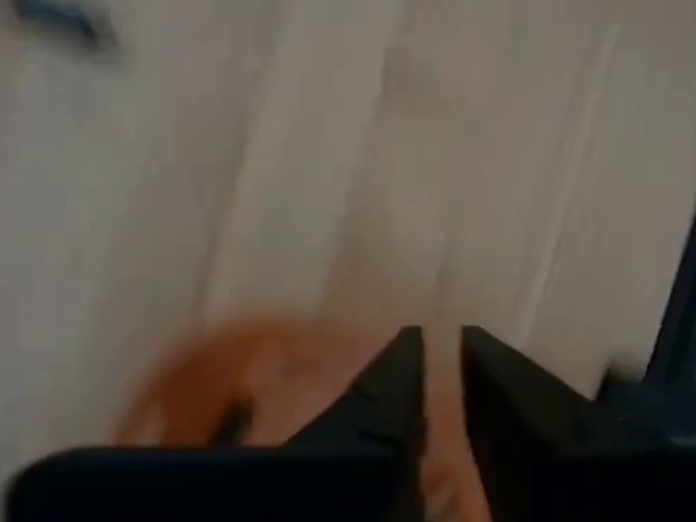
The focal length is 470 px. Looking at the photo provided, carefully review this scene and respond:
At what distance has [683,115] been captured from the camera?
0.192 meters

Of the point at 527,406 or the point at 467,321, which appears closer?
the point at 527,406

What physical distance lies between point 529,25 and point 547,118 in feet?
0.130

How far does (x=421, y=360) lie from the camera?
8.5 cm

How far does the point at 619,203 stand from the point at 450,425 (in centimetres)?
12.3

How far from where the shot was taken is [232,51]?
0.644 ft

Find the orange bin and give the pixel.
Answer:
(203, 384)

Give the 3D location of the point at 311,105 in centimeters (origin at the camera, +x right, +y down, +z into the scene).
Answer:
(-1.5, -6.4, 19.7)

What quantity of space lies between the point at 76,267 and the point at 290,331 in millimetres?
91

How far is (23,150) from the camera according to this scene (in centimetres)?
20.1

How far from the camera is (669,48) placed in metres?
0.191

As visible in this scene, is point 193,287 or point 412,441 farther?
point 193,287

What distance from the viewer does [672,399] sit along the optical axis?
19.1 cm

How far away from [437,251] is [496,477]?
0.425 ft

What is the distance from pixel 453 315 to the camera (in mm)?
200

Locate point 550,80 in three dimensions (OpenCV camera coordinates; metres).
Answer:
(0.087, -0.077, 0.193)

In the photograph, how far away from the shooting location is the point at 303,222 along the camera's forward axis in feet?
0.655

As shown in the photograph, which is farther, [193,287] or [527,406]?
[193,287]
